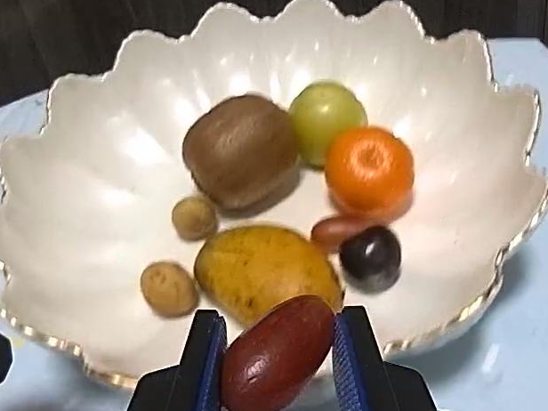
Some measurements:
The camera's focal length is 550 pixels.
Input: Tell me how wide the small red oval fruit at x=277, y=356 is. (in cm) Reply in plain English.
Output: A gripper closing on the small red oval fruit at x=277, y=356 needs an opening of about 1.7 cm.
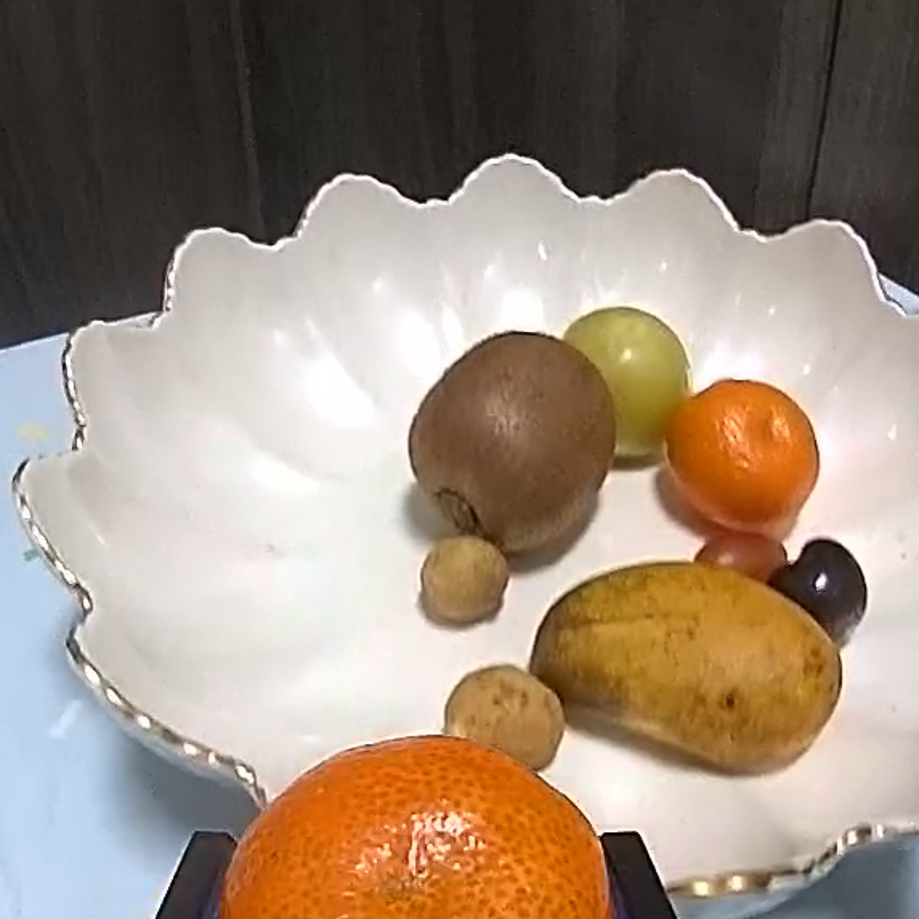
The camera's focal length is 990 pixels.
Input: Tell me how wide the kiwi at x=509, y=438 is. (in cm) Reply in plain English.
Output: A gripper closing on the kiwi at x=509, y=438 needs an opening of about 5.4 cm.
